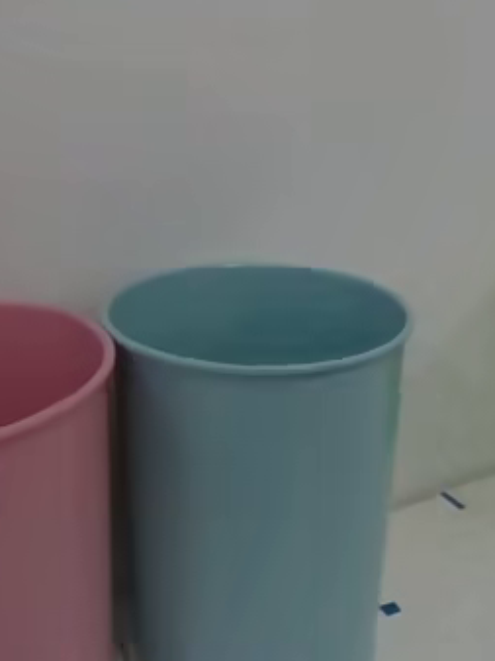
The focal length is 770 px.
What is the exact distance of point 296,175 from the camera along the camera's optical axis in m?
0.493

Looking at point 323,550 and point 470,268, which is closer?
point 323,550

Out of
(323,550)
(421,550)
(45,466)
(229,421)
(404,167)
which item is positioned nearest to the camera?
(45,466)

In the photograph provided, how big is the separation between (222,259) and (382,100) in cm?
15.1

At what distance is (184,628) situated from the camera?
0.409 m

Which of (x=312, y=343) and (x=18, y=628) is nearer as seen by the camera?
(x=18, y=628)

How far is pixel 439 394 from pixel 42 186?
1.163 ft

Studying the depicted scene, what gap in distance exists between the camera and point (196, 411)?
1.161 ft

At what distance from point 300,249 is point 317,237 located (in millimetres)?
15

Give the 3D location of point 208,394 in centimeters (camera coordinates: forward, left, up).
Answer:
(34.8, 1.7, -2.8)

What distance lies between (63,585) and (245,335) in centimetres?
20.6

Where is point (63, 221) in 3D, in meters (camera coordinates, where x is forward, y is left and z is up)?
(0.441, 0.105, 0.063)

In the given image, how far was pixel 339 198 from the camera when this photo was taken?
0.513m

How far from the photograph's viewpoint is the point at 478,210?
22.38 inches

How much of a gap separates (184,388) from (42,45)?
201mm

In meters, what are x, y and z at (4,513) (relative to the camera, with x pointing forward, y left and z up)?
(0.300, 0.092, -0.069)

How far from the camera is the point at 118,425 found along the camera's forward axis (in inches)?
15.50

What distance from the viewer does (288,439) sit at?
356 millimetres

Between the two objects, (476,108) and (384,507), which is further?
(476,108)

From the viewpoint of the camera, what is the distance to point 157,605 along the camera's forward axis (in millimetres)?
415

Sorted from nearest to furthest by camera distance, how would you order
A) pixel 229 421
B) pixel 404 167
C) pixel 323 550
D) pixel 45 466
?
pixel 45 466 → pixel 229 421 → pixel 323 550 → pixel 404 167

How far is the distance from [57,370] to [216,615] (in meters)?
0.148

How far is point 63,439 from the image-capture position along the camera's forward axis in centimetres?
31.2
